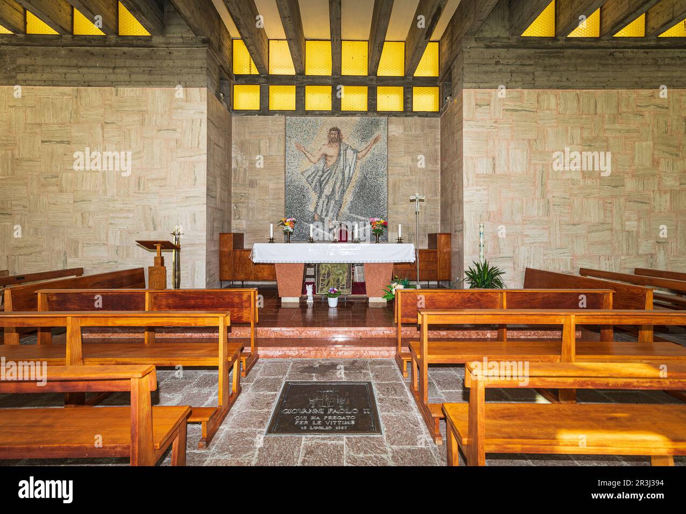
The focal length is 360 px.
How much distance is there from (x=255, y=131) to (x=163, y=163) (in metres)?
2.48

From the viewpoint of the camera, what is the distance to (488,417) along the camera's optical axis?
5.94 feet

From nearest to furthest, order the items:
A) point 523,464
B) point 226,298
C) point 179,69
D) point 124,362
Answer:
1. point 523,464
2. point 124,362
3. point 226,298
4. point 179,69

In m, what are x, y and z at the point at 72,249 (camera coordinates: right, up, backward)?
(-5.46, 0.15, -7.30)

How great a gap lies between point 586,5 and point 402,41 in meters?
3.92

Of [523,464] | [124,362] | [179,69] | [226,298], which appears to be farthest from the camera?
[179,69]

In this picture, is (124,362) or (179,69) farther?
(179,69)

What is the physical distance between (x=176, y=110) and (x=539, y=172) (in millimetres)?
7449

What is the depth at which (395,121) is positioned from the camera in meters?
8.97

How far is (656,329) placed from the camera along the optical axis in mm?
5212

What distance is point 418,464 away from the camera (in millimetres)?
2137

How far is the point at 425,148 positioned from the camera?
8.99 meters

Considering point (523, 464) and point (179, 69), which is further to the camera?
point (179, 69)

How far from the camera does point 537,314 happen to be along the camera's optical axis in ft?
8.32

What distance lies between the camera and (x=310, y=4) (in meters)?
7.39

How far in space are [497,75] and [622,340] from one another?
18.0ft

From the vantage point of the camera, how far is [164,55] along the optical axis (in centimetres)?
727

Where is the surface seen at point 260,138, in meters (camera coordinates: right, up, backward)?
(-2.03, 2.91, -8.92)

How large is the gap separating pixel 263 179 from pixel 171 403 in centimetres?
676

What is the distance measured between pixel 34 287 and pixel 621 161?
9990 mm

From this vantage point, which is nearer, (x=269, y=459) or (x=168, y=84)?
(x=269, y=459)

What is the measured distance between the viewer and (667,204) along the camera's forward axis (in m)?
7.50

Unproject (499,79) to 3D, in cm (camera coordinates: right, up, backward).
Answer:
(316, 360, -738)
